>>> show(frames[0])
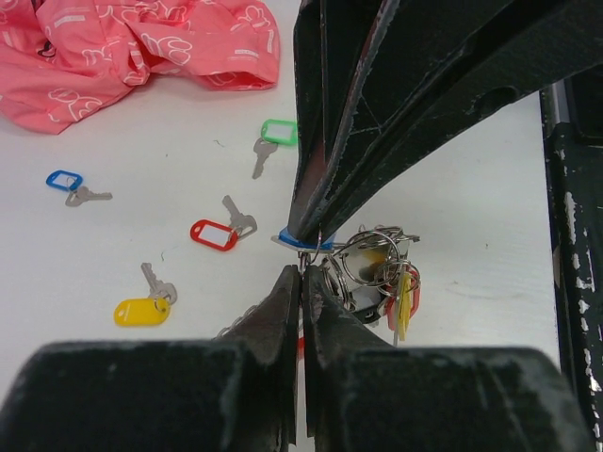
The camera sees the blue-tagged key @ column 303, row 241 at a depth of 13.3cm.
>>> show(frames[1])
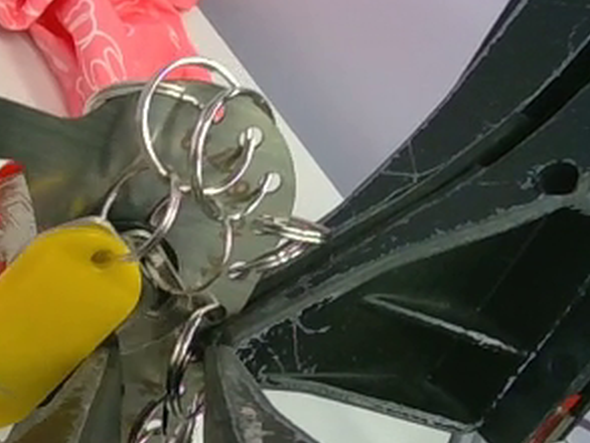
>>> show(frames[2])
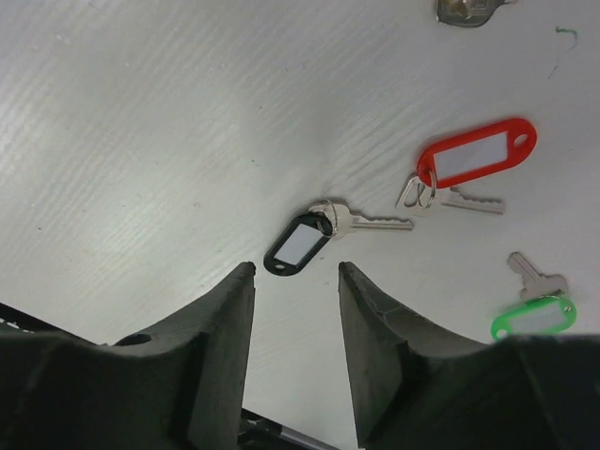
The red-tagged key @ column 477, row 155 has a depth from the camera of 15.4cm.
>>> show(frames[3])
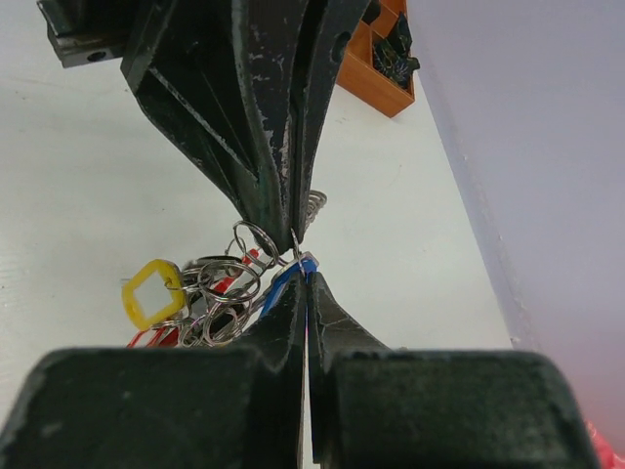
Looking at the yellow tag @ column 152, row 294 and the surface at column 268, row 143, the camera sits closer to the surface at column 268, row 143.
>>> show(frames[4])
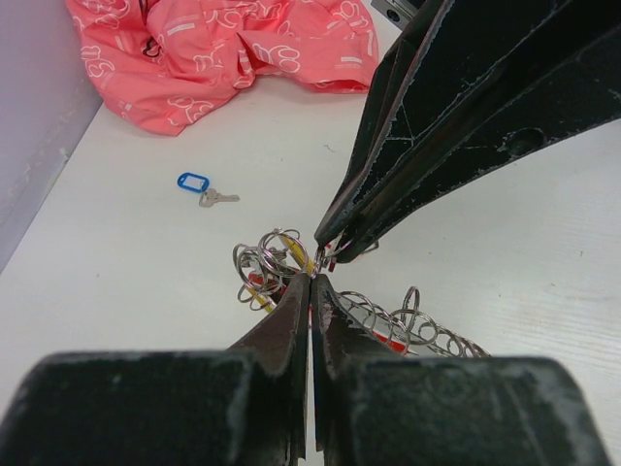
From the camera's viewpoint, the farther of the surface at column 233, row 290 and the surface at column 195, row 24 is the surface at column 195, row 24.
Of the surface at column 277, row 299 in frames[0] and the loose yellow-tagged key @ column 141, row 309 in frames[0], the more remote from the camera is the loose yellow-tagged key @ column 141, row 309 in frames[0].
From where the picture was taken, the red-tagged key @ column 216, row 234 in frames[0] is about 32.2cm away.
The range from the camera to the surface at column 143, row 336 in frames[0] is 28.5cm.
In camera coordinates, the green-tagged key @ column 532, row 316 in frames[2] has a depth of 21.9cm.
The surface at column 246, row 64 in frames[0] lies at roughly 39.7cm from the camera.
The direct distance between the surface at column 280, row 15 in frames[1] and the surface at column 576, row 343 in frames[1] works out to 65.5cm.
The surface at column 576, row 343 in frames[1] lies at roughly 18.8cm from the camera.
